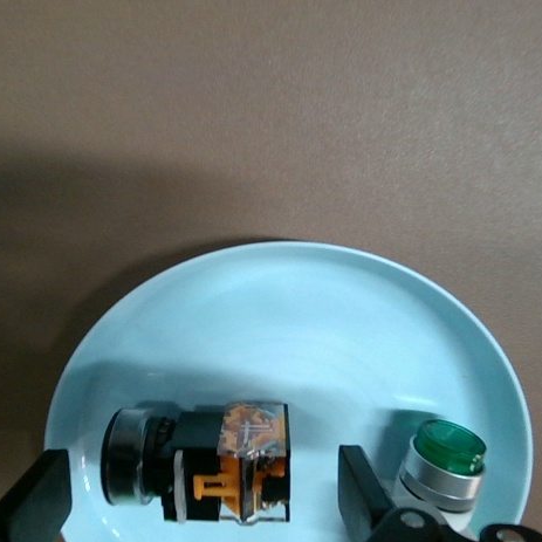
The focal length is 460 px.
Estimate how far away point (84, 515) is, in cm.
18.9
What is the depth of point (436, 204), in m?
0.16
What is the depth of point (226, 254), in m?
0.16
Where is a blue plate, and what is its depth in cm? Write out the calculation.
Location: (337, 333)
Edge pixels: (51, 404), (523, 398)
Span in pixels = √((523 - 51)² + (404 - 398)²) = 472 px
Real span ≈ 17.2 cm
Depth = focal length · real span / span in pixels = 460 · 17.2 / 472 = 16.8 cm
